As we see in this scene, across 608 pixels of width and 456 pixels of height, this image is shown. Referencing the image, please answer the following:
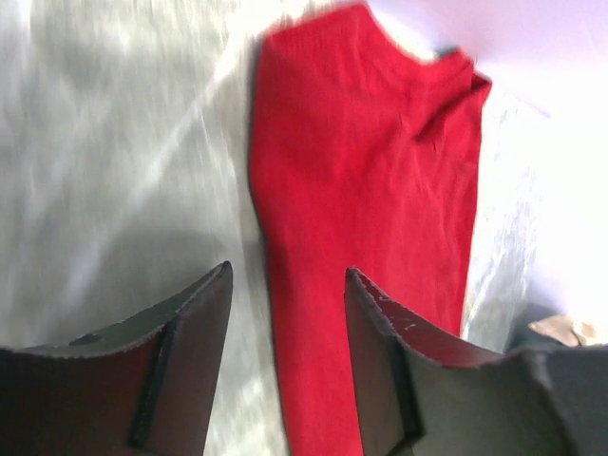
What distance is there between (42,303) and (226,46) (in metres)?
0.109

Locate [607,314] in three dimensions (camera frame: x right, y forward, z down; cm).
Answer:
(53.8, 64.8, 14.9)

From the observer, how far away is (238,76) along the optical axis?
148 millimetres

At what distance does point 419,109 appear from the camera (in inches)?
10.30

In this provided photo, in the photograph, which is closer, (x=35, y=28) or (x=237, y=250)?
(x=35, y=28)

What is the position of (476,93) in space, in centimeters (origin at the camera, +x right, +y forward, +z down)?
(14.7, 31.2, -11.6)

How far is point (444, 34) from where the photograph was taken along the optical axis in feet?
0.806

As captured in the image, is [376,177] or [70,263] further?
[376,177]

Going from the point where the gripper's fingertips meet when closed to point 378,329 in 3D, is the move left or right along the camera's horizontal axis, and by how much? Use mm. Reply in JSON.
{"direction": "right", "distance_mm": 24}

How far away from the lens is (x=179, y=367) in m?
0.089

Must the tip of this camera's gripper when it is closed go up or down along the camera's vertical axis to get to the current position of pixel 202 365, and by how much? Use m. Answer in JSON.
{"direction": "down", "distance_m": 0.022}

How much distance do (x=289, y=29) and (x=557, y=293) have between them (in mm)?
752

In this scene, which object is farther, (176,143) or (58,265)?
(176,143)

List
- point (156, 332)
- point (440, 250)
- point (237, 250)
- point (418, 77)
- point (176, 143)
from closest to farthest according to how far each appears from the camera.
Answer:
point (156, 332)
point (176, 143)
point (237, 250)
point (418, 77)
point (440, 250)

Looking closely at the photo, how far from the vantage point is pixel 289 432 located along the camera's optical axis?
8.00 inches

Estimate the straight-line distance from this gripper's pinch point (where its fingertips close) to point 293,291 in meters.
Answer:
0.033

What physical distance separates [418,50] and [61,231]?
240mm

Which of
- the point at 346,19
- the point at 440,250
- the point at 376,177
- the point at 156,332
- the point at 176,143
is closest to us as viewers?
the point at 156,332

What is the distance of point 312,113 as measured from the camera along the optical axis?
17.2cm

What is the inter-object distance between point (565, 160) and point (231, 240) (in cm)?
72.5

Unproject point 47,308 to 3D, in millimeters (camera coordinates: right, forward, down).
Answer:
(-77, 110, 23)

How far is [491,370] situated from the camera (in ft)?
0.133

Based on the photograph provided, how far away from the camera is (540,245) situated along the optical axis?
687mm

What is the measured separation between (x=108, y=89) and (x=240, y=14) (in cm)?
6.2

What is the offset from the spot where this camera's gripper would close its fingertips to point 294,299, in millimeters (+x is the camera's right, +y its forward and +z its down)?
(2, 33, 16)

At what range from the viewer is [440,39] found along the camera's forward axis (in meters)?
0.252

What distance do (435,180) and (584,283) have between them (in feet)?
1.851
